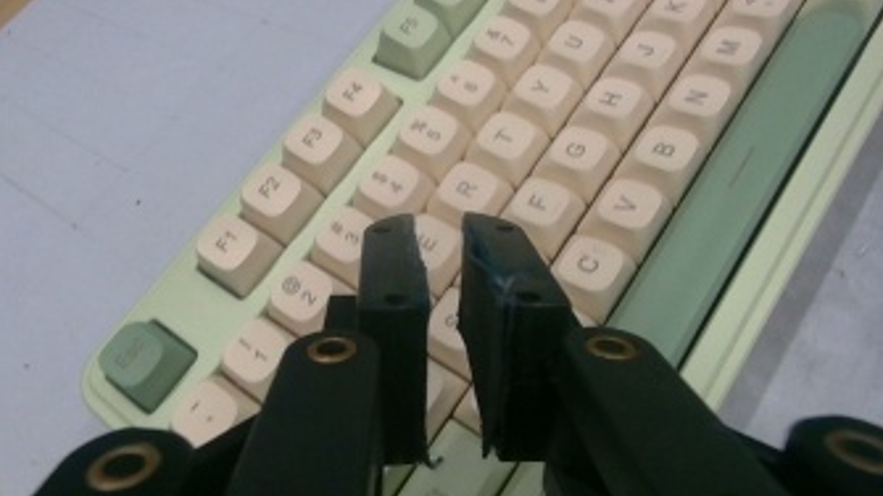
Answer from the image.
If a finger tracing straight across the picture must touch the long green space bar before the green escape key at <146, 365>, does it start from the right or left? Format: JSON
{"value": "right"}
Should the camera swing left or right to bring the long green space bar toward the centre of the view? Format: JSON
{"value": "right"}
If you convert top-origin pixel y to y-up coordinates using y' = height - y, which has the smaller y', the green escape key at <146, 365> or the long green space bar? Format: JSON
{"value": "the green escape key"}
